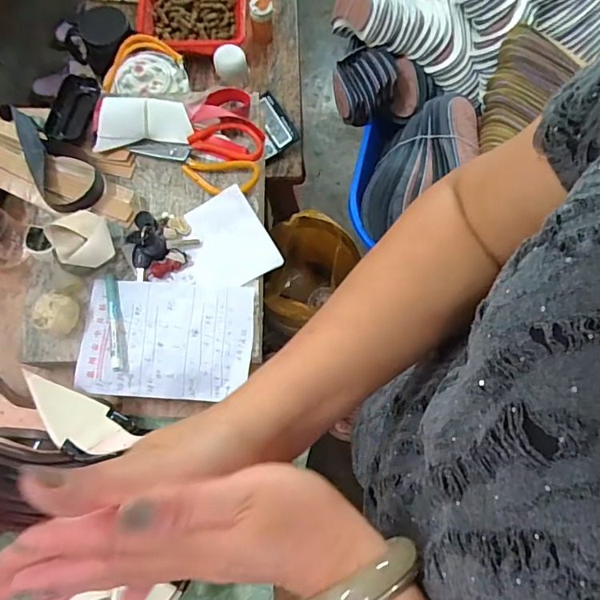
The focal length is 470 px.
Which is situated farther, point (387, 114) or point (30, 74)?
point (30, 74)

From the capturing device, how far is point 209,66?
102.8 centimetres

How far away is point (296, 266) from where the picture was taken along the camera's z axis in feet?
4.30

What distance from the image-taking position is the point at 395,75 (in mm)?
778

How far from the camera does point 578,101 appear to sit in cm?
22.5

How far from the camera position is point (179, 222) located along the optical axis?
0.63 meters

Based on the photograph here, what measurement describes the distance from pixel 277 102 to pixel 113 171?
0.47 m

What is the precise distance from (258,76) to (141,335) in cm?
73.2

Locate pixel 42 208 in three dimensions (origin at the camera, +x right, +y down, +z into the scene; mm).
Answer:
(-351, -124, 637)

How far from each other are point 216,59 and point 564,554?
98.7cm

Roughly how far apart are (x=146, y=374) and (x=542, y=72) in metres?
0.70

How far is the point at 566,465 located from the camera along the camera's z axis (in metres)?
0.16

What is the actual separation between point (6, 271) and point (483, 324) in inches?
26.85

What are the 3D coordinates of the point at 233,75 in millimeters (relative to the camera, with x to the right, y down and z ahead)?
(-136, -457, 954)

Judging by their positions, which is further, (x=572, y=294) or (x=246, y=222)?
(x=246, y=222)

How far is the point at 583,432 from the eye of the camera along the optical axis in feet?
0.50

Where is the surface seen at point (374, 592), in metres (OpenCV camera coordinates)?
(0.036, 0.140, 0.224)

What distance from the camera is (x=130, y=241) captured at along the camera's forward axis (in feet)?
1.99

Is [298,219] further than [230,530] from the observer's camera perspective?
Yes

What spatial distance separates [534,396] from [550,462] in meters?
0.02

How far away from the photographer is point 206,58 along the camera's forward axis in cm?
101.4

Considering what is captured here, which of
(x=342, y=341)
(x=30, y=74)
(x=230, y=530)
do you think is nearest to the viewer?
(x=230, y=530)

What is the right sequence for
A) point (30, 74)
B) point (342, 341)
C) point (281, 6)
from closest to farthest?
point (342, 341) < point (281, 6) < point (30, 74)
